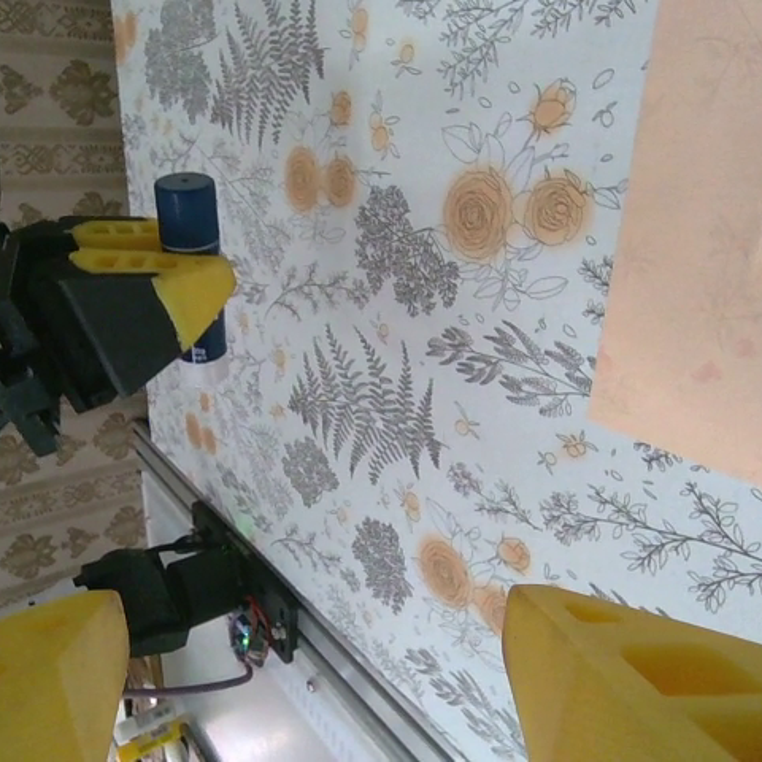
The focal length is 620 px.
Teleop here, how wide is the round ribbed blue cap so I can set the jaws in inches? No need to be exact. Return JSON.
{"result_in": 1}
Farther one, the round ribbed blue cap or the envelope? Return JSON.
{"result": "round ribbed blue cap"}
